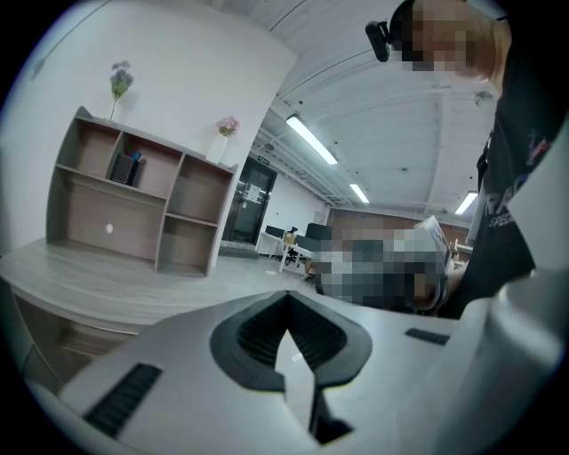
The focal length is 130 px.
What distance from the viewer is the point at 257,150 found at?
8.344 ft

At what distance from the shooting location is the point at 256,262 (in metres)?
2.90

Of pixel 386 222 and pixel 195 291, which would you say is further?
pixel 386 222

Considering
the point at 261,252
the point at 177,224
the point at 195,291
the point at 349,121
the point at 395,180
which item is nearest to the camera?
the point at 195,291

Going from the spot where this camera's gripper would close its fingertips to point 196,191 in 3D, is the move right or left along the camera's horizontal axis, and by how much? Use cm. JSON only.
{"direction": "left", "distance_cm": 40.4}

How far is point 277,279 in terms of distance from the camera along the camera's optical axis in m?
2.30

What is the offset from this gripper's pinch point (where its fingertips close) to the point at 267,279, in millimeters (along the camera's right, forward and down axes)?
(-327, 2065, 816)

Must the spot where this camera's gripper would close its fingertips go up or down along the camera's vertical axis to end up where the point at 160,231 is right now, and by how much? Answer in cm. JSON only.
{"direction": "up", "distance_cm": 4.2}

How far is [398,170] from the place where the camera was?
1883 mm

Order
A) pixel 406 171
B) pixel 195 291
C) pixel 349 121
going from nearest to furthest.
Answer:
pixel 195 291 → pixel 349 121 → pixel 406 171

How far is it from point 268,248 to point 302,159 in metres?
2.34

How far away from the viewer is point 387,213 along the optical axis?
3525 millimetres

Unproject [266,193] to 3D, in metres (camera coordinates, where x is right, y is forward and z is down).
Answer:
(-0.505, 3.351, -0.893)

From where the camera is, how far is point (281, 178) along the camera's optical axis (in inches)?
135.93

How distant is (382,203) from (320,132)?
10.171ft

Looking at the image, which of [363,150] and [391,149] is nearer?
[391,149]

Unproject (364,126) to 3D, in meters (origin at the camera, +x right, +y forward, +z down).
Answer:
(1.001, 1.341, -1.308)

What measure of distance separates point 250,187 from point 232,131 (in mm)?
2711

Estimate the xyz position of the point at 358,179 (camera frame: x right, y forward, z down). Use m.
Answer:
(1.678, 2.788, -1.137)

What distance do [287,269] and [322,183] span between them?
233.0 centimetres

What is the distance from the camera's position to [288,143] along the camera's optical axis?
2.16 metres

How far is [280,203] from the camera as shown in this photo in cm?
358.4

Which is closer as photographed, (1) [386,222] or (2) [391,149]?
(2) [391,149]

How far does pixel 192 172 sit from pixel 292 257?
3304mm

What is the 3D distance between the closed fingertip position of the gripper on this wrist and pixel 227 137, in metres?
0.67

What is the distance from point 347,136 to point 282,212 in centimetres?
243.5

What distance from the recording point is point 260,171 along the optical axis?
10.343 ft
